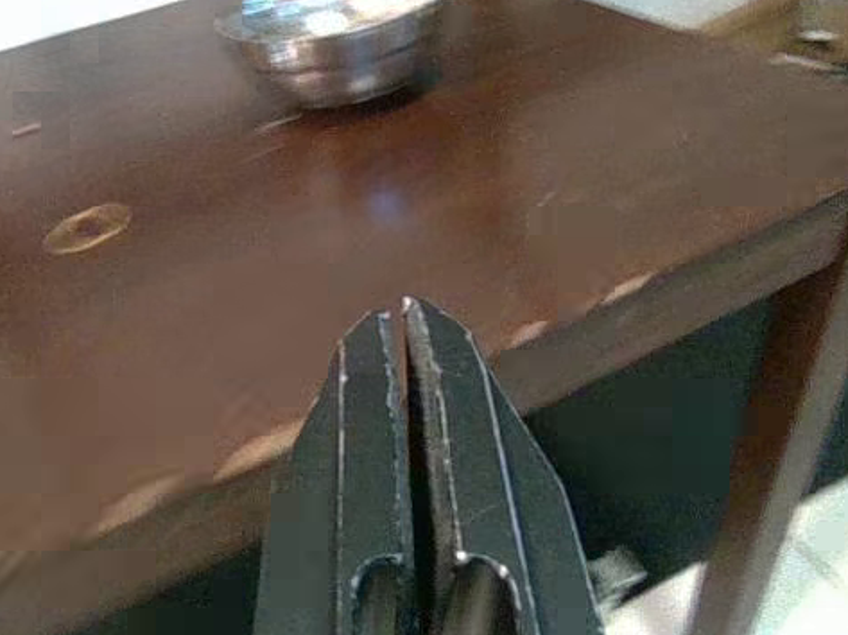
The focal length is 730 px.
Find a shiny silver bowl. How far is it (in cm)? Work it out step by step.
Pixel: (337, 36)
Endpoints: (240, 49), (439, 20)
Apparent size = √((439 - 240)² + (49 - 20)²) = 201 px
Actual size ≈ 13.0 cm
Distance = focal length × actual size / apparent size = 730 × 13.0 / 201 = 47.2 cm
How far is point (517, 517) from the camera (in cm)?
7.0
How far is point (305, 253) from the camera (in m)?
0.38
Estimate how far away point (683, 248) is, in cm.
33.6
